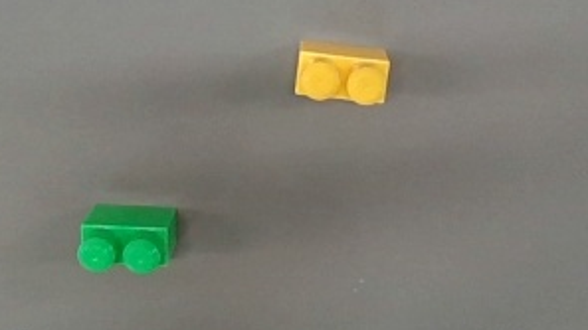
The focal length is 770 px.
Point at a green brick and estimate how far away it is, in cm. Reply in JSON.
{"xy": [125, 234], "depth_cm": 54.8}
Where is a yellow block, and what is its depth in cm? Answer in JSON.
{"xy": [349, 74], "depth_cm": 51.7}
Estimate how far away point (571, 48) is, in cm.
56.1
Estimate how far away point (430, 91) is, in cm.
56.6
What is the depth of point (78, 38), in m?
0.55
